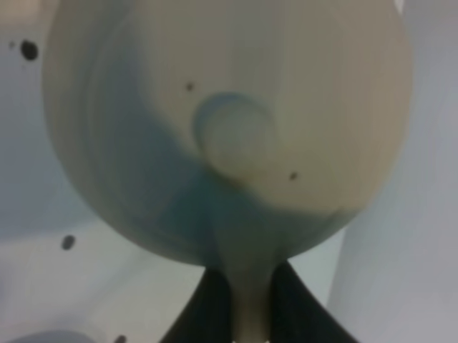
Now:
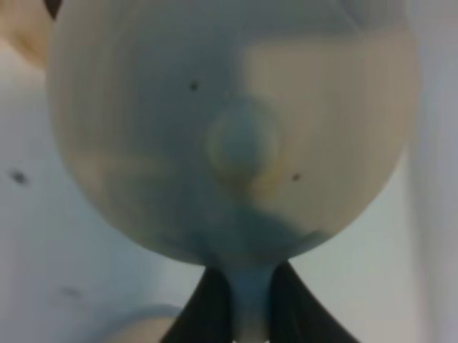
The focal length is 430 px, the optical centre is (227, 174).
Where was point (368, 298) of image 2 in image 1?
hidden
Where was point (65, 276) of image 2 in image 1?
out of view
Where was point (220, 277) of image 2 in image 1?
on the gripper
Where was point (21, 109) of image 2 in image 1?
out of view
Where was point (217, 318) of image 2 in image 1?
on the gripper
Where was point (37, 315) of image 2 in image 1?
out of view
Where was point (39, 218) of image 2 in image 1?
out of view
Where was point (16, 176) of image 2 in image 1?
out of view
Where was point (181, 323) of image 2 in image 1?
on the gripper
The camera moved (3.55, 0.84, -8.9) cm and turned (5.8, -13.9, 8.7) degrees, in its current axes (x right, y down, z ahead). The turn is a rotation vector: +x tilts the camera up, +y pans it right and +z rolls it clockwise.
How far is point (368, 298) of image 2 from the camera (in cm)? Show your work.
Same point in image 1: hidden, so can't triangulate
Depth by eye ≈ 43.4 cm
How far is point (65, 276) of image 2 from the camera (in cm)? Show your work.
Same point in image 1: out of view, so can't triangulate
Depth by eye ≈ 24.4 cm
